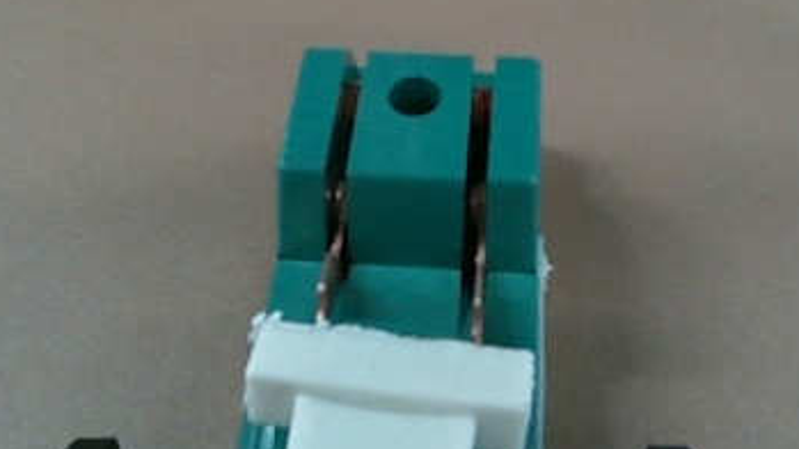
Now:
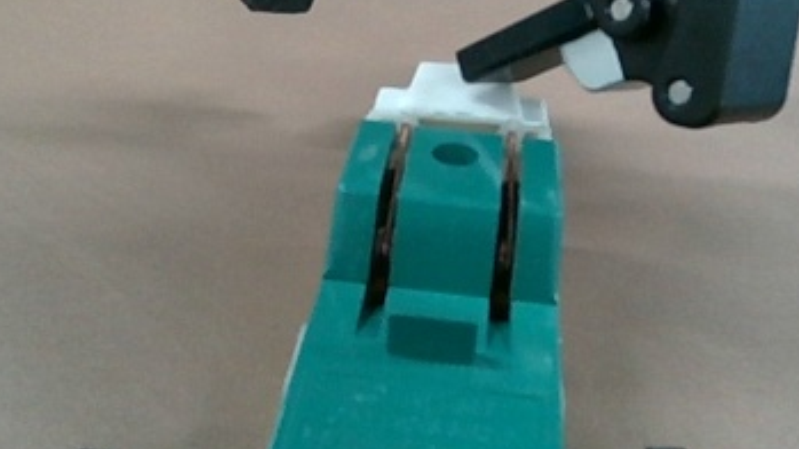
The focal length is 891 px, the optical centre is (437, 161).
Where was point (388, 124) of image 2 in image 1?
[337, 53]
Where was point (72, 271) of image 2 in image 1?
[38, 197]
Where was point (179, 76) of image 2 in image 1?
out of view
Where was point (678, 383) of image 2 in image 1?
[686, 279]
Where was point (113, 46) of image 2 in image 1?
out of view
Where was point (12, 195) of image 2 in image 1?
out of view
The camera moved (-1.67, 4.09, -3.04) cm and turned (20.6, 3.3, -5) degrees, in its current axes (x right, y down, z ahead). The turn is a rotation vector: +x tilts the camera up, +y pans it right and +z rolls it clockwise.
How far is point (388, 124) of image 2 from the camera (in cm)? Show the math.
In image 1: (337, 53)
Lens distortion: small
With the camera's turn undone = (337, 53) rotated by (-20.6, -3.3, 5) degrees = (277, 367)
Disparity in y = 367 - 124 = 243 px
Pixels from centre = 367 - 161 = 206 px
Depth = (focal length × move down - pixels from centre × move ahead) / disparity = (891 × 4.09 - 206 × (-3.04)) / 243 = (3644.19 - (-626.24)) / 243 = 4270.43 / 243 = 17.6 cm
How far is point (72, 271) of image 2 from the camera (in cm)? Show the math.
In image 1: (38, 197)
Lens distortion: small
With the camera's turn undone = (38, 197) rotated by (-20.6, -3.3, 5) degrees = (-77, 500)
Disparity in y = 500 - 271 = 229 px
Pixels from centre = 500 - 161 = 339 px
Depth = (focal length × move down - pixels from centre × move ahead) / disparity = (891 × 4.09 - 339 × (-3.04)) / 229 = (3644.19 - (-1030.56)) / 229 = 4674.75 / 229 = 20.4 cm
